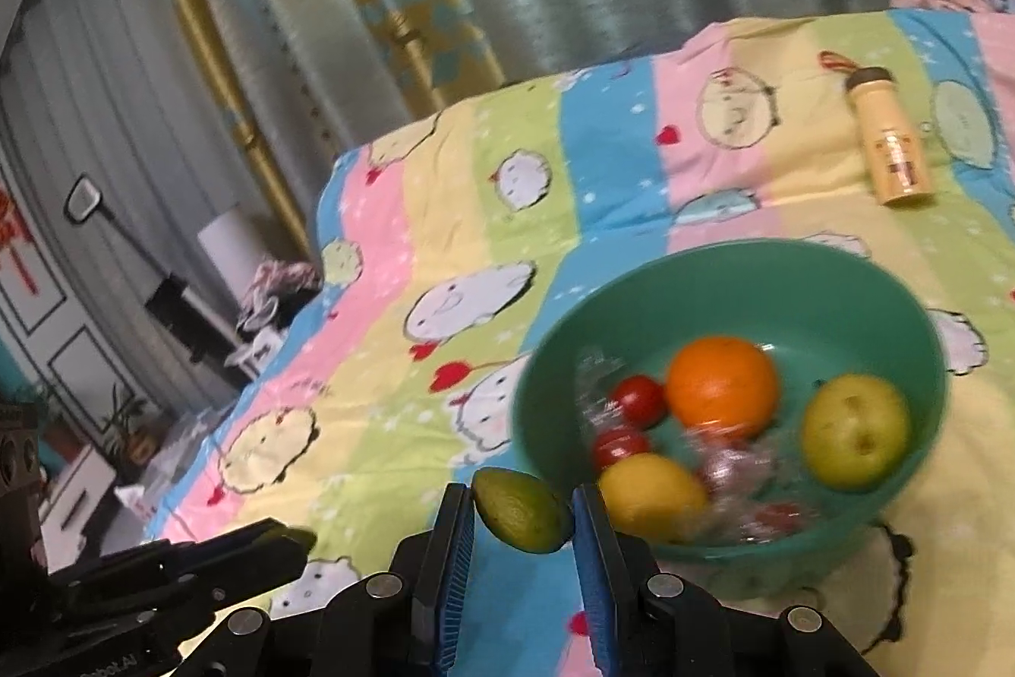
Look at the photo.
Question: Camera distance of the yellow bottle @ [897, 163], in mm? Answer in JSON.
Answer: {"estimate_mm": 299}

Question: how long the small green fruit @ [518, 507] in real life
In mm, please. Answer in JSON.
Answer: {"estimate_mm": 30}

Question: To grasp the small green fruit @ [518, 507], what opening width is needed, in mm? Answer in JSON.
Answer: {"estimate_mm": 19}

Question: hey which is further back, the small green fruit @ [518, 507] or the green bowl @ [826, 311]
Answer in JSON.
Answer: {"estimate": "green bowl"}

